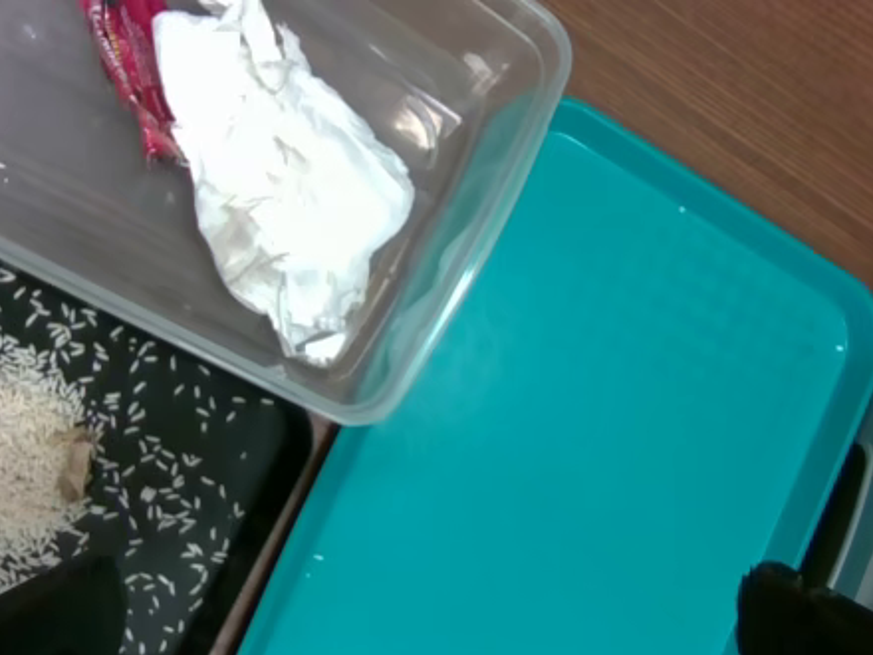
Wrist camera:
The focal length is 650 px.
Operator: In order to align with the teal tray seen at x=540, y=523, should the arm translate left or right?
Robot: Right
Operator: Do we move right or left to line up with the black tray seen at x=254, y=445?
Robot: Left
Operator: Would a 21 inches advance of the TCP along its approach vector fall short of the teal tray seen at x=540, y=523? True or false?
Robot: False
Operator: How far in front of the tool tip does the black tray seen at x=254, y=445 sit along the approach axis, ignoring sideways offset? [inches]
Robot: Around 8.3 inches
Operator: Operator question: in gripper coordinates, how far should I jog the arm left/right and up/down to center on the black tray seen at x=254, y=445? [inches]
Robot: 3.7 inches to the left, then 4.6 inches down
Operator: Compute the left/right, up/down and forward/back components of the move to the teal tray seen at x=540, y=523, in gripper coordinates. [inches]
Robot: 2.4 inches to the right, then 7.1 inches down, then 8.9 inches forward
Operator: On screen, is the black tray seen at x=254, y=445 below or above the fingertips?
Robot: Above
